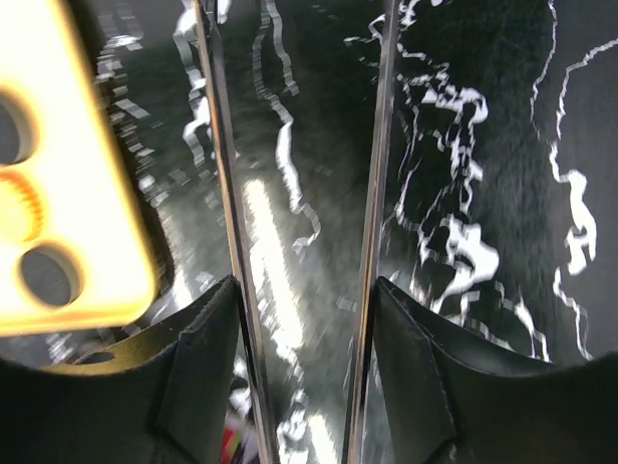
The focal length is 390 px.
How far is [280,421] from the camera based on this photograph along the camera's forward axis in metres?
0.279

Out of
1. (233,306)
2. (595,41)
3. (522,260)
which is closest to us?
(233,306)

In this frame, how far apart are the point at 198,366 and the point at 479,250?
0.167 m

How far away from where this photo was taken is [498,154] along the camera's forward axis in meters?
0.194

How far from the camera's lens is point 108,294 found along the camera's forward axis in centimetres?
27.4

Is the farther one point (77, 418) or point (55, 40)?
point (55, 40)

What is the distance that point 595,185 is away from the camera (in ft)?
0.616

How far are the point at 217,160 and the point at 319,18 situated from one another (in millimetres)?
93

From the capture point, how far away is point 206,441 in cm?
9.9

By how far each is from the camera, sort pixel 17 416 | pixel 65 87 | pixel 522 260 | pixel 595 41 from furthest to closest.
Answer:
1. pixel 65 87
2. pixel 522 260
3. pixel 595 41
4. pixel 17 416

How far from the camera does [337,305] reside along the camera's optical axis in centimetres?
23.9

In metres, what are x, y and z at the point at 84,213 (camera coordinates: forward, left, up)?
(0.257, 0.148, 0.012)

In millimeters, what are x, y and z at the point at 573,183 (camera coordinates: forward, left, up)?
(190, -129, 24)

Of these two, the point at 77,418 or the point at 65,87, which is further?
the point at 65,87

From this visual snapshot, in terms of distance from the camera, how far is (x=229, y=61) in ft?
0.688

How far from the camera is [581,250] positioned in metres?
0.198

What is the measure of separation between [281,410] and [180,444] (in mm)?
212

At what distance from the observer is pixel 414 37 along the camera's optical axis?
18.6 cm

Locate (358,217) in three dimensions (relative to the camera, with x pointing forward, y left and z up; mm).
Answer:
(220, -28, 8)

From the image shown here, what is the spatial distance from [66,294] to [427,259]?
9.44 inches

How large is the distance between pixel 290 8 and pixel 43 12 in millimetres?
142

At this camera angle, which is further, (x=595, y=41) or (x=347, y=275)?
(x=347, y=275)

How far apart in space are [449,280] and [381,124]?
9.4 centimetres
